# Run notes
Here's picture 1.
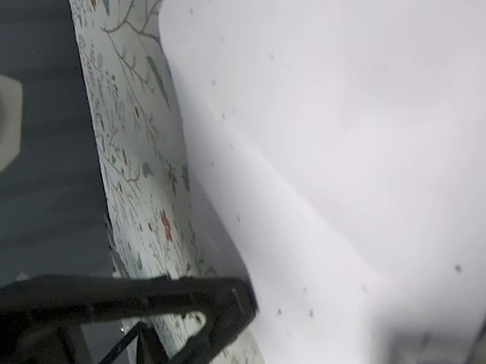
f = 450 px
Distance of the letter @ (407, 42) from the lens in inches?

Approximately 2.4 inches.

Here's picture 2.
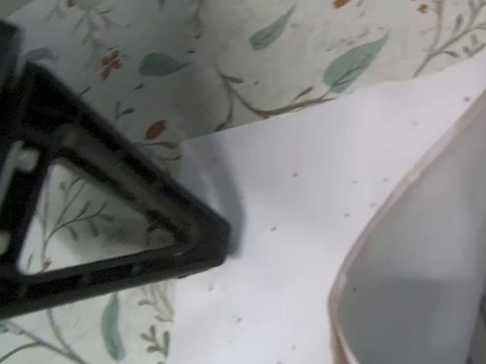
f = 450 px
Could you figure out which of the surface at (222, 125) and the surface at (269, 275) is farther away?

The surface at (222, 125) is the farther one.

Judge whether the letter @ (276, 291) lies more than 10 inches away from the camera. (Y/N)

N

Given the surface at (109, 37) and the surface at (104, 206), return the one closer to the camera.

The surface at (104, 206) is nearer.

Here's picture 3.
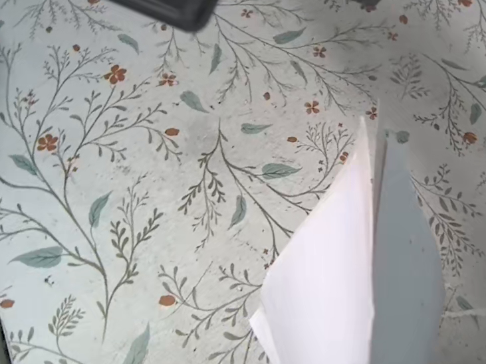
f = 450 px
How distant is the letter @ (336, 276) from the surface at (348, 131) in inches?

roughly 11.1 inches

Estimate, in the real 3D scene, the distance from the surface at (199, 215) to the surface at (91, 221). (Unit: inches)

About 3.1 inches.

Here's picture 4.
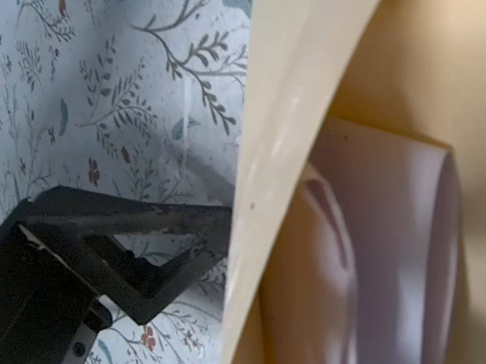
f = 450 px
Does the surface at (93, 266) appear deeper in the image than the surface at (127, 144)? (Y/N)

N

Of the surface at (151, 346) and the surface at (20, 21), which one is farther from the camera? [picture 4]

The surface at (20, 21) lies farther out.

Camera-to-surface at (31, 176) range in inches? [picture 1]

I'd estimate 22.2 inches.

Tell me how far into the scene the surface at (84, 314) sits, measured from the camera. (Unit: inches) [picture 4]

Its depth is about 8.2 inches.

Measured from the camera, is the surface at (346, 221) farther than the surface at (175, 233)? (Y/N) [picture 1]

N

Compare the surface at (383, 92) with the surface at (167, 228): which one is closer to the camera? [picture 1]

The surface at (383, 92) is in front.

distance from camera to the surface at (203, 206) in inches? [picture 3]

Estimated at 14.6 inches.

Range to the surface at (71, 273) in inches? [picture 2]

5.6 inches.

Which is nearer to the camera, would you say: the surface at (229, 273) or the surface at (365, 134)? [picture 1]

The nearer one is the surface at (365, 134).

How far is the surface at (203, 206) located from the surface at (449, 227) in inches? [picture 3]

About 7.6 inches apart.

